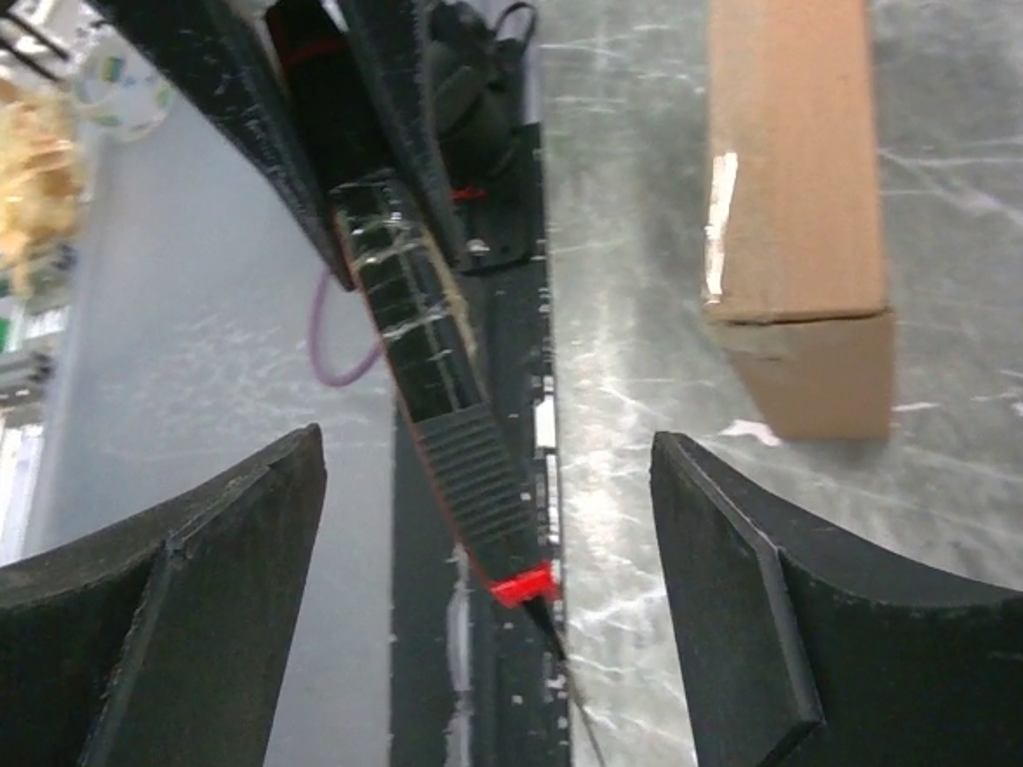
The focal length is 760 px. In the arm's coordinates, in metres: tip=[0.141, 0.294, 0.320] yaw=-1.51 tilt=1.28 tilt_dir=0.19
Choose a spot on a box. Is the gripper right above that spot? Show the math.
Box: pixel (799, 313)
Where the gripper would land: (496, 453)
Offset right in the image ~ 0.059 m
Offset up in the image ~ 0.073 m
Image right, in the arm's axes = (cos(yaw), sin(yaw)) = (cos(-1.51), sin(-1.51)) = (0.061, -0.998)
Image up, in the arm's axes = (-sin(yaw), cos(yaw)) = (0.998, 0.061)
Move = offset right * image right + offset up * image up = 0.059 * (0.061, -0.998) + 0.073 * (0.998, 0.061) = (0.076, -0.054) m
Goal = tip + move = (0.141, 0.294) + (0.076, -0.054) = (0.217, 0.240) m
Length of the move = sqrt(0.076**2 + (-0.054)**2) = 0.093 m
Lined up (within 0.02 m)? 0.093 >= 0.02, so no
